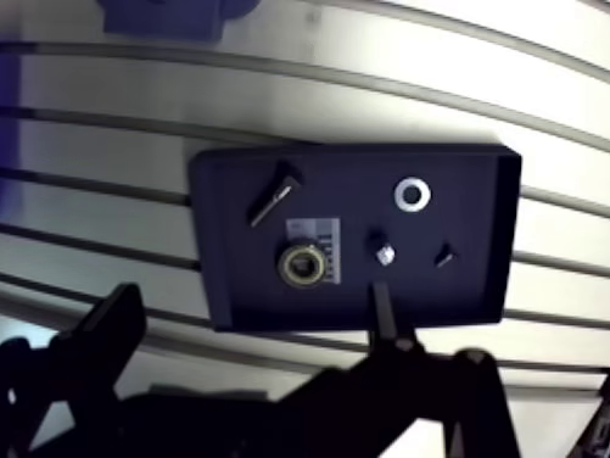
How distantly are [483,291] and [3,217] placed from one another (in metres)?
0.395

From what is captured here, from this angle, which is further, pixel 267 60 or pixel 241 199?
pixel 241 199

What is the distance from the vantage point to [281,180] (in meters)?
0.301

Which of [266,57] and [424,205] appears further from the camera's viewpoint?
[424,205]

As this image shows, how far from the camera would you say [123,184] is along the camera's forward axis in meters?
0.321

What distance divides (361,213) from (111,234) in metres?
0.188

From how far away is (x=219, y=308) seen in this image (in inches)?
12.61

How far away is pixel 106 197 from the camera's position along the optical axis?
326 millimetres

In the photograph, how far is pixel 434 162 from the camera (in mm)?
298

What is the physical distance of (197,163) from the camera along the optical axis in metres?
0.284

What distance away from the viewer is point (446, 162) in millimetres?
298

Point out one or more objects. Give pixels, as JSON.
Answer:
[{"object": "housing", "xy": [163, 15]}]

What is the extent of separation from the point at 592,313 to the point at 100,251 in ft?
1.349

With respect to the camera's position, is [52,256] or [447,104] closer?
[447,104]

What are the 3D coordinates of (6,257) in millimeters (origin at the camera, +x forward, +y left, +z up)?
(351, 264, -23)

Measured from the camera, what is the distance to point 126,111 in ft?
0.987

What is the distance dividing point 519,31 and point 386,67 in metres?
0.094

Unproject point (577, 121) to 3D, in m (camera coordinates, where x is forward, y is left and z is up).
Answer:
(0.283, -0.191, 0.078)
